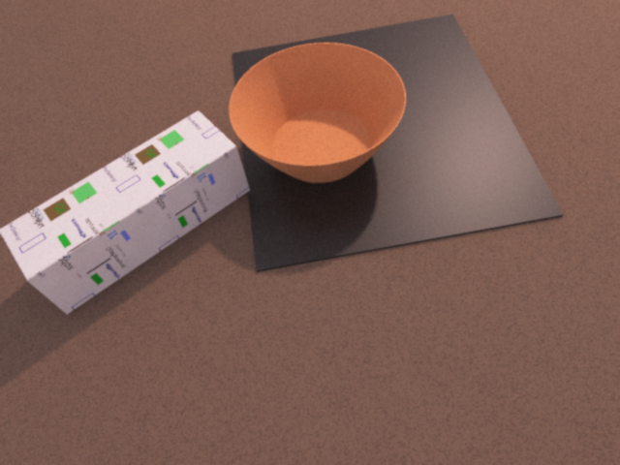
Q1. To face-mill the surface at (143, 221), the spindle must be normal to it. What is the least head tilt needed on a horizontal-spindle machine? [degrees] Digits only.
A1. 0

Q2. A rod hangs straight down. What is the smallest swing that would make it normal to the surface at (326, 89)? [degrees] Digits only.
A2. 60

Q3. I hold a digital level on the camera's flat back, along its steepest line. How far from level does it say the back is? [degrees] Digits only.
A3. 34

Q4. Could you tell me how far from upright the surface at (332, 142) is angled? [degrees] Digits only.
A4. 90

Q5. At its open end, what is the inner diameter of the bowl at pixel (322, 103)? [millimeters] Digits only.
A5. 169

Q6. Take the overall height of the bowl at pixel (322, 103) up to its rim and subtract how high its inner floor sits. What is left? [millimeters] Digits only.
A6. 62

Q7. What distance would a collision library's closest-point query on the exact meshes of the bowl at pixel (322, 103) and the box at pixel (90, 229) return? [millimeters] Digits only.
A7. 7

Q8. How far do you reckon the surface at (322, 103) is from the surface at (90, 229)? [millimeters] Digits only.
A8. 281

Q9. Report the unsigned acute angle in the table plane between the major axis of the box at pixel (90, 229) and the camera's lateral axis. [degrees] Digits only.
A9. 40

